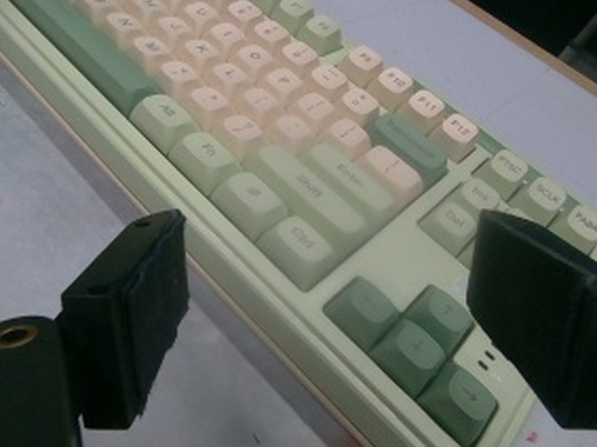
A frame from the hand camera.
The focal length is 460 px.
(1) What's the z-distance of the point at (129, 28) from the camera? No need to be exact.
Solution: 0.19 meters
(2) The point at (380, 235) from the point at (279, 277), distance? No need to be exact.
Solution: 0.04 meters
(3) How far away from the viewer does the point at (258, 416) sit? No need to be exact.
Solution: 0.14 meters
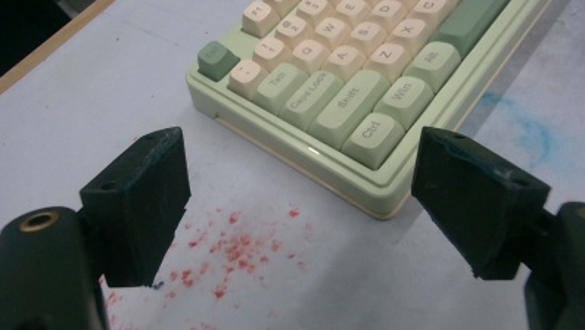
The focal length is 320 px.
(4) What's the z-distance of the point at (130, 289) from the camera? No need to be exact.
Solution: 0.16 meters
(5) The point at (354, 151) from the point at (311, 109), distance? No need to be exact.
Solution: 0.03 meters
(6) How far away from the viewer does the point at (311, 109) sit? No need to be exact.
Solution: 0.15 meters
